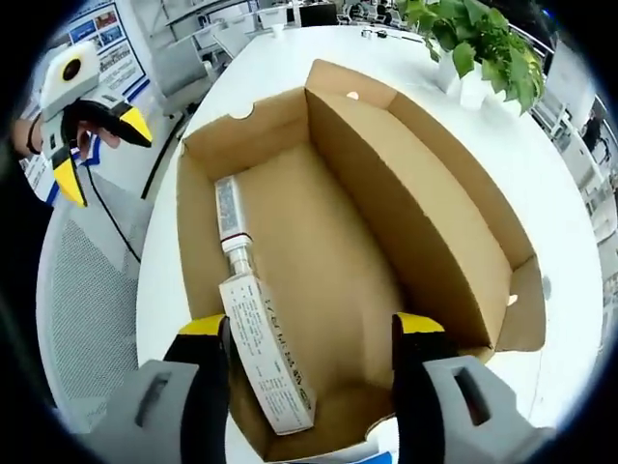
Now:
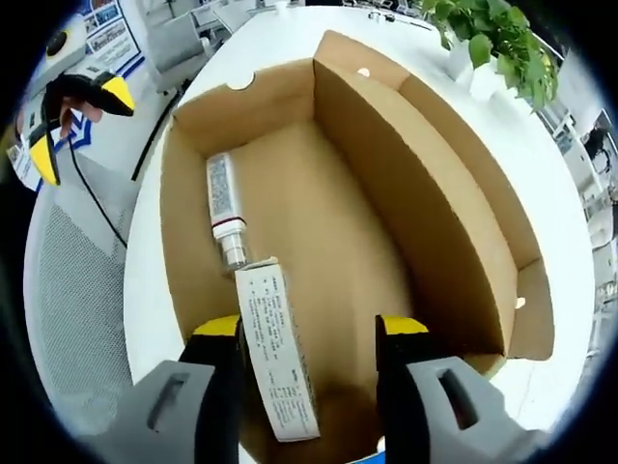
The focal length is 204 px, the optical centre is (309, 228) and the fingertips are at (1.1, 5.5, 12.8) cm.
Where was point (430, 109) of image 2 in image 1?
[418, 125]
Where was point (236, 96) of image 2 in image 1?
[238, 125]
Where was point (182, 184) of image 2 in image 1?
[194, 204]
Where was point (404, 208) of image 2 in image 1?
[391, 223]
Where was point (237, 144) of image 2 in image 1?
[241, 168]
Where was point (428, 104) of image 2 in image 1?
[416, 121]
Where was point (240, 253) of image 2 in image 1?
[246, 264]
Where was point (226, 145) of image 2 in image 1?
[231, 169]
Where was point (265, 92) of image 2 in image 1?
[263, 121]
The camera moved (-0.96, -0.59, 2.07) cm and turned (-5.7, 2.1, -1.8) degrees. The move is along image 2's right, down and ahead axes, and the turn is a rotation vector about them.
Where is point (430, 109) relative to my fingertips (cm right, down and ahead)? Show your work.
In image 1: (418, 125)
Lens distortion: too large to triangulate
Estimated depth ≈ 19.8 cm
Right of the camera ≈ 15.6 cm
Down from the camera ≈ -15.4 cm
Offset = (right, down, depth) - fingertips = (15.6, -15.4, 19.8) - (1.1, 5.5, 12.8) = (14.5, -20.9, 7.0) cm
Between the fingers? no
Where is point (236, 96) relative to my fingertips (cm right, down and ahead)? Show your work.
In image 1: (238, 125)
Lens distortion: too large to triangulate
Estimated depth ≈ 15.8 cm
Right of the camera ≈ -7.2 cm
Down from the camera ≈ -12.8 cm
Offset = (right, down, depth) - fingertips = (-7.2, -12.8, 15.8) - (1.1, 5.5, 12.8) = (-8.3, -18.3, 3.0) cm
Between the fingers? no
